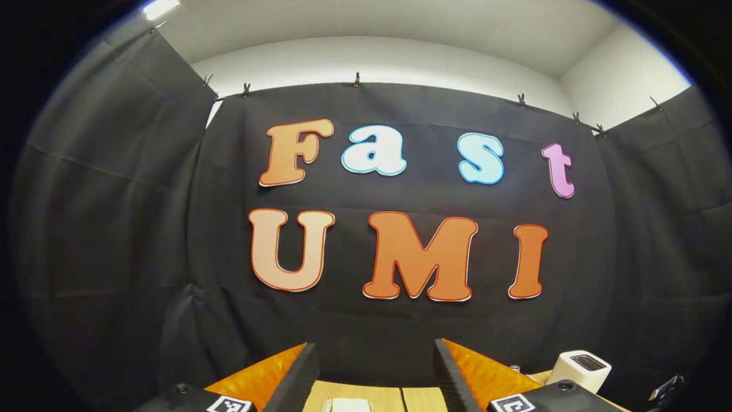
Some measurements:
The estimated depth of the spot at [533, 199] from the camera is 74 centimetres.
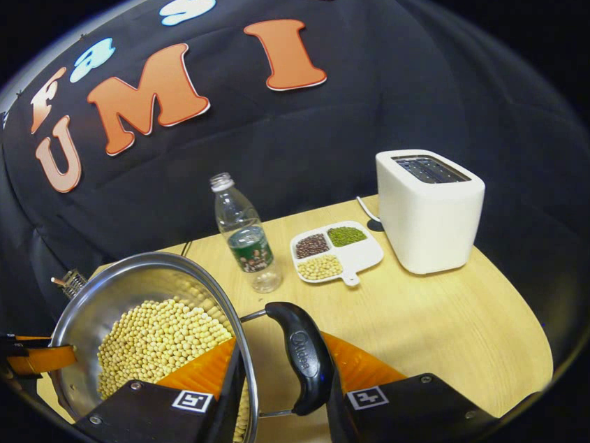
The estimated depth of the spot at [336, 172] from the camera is 60 centimetres.
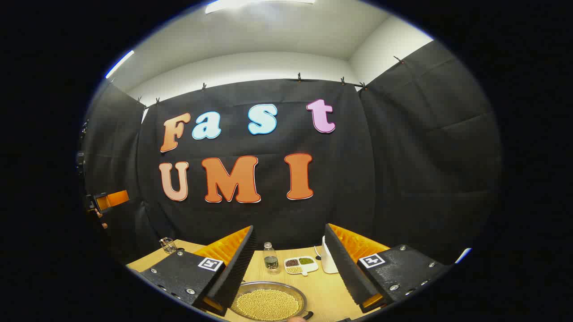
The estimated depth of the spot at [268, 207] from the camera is 78 centimetres.
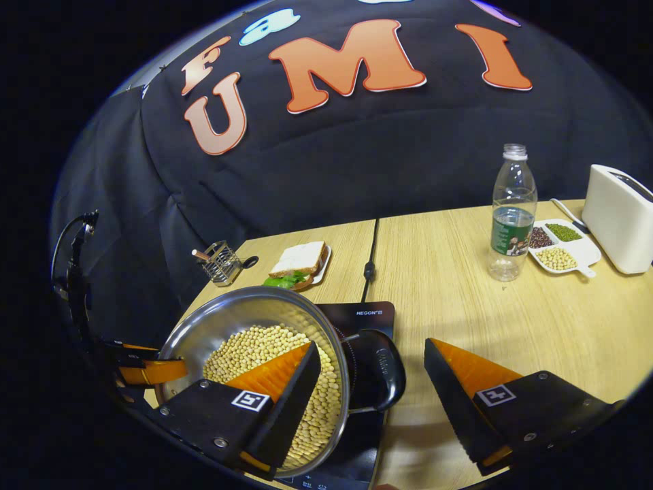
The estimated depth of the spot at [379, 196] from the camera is 56 centimetres.
